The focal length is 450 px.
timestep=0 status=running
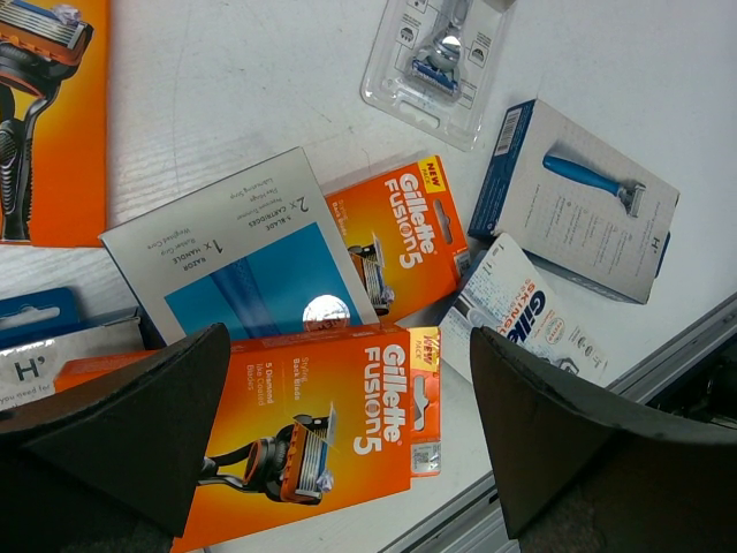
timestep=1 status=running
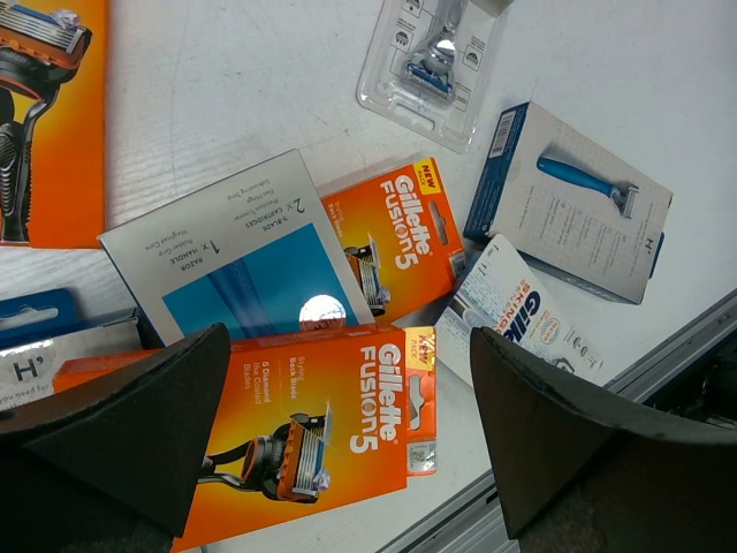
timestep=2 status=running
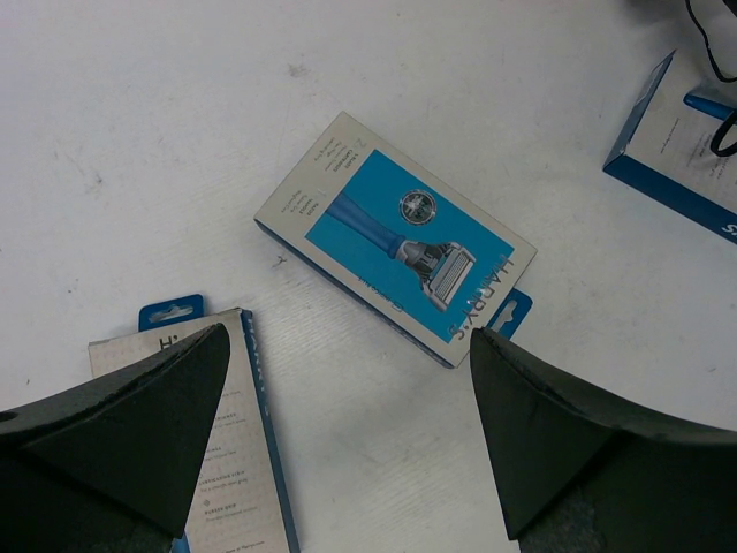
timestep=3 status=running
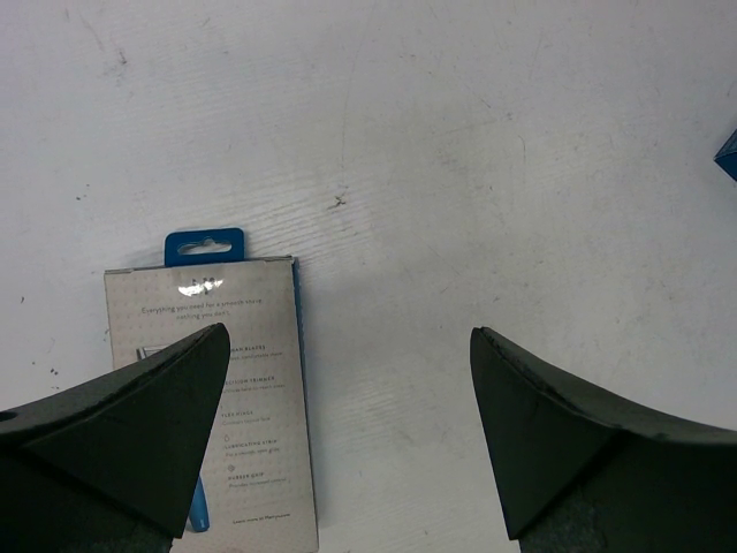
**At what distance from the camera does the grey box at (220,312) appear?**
0.273 m

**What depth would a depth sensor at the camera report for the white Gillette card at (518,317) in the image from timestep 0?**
0.359 m

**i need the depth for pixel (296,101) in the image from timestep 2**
0.394 m

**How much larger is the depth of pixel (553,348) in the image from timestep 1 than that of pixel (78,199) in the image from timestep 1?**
0.152 m

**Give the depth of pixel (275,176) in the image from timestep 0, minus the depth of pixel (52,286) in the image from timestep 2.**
-0.120 m

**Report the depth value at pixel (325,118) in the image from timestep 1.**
0.318 m

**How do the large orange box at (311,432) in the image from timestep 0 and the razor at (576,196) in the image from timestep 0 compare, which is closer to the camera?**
the large orange box

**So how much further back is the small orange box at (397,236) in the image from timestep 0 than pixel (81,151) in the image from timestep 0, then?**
0.079 m

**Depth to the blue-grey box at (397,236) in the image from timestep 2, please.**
0.343 m

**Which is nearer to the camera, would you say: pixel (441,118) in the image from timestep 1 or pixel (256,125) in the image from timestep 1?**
pixel (256,125) in the image from timestep 1

